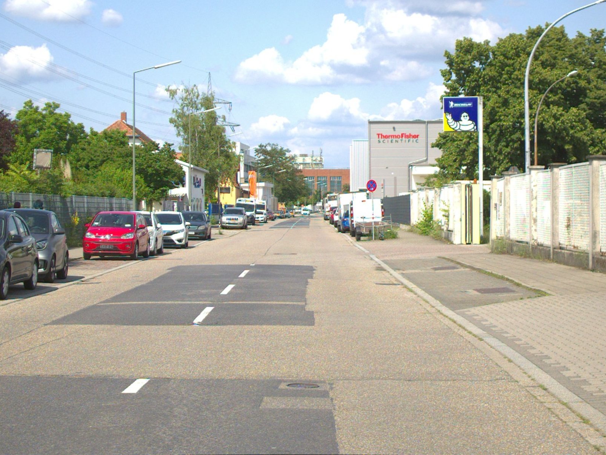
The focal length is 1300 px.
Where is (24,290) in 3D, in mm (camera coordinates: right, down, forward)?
(-5139, 1152, 23895)

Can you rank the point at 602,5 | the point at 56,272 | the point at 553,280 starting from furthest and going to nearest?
the point at 602,5 → the point at 56,272 → the point at 553,280

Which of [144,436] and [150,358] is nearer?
[144,436]

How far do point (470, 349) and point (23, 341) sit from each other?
16.4 feet

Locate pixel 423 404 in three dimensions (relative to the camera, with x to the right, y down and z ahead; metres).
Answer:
(0.93, 1.36, 10.08)

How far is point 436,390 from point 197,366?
2.57m

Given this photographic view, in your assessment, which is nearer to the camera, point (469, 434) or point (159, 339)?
point (469, 434)

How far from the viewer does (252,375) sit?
38.5 feet

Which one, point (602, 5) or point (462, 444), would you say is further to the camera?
point (602, 5)

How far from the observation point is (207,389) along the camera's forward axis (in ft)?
35.5

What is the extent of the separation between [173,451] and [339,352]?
5.47 meters

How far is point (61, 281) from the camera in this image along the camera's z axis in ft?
87.6

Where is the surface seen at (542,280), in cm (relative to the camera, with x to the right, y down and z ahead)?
(456, 100, 2478)

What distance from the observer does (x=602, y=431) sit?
8.98 m

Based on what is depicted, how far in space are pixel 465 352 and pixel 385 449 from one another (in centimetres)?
536

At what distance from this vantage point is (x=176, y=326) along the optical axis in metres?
16.2

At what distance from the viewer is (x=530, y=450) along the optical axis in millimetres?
8268

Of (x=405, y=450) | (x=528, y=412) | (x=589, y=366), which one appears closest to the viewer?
(x=405, y=450)

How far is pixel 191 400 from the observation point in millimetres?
10273

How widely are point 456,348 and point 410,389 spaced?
301cm

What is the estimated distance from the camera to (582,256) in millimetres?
29346

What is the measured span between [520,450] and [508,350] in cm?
567

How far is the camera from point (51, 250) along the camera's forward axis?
88.7 ft
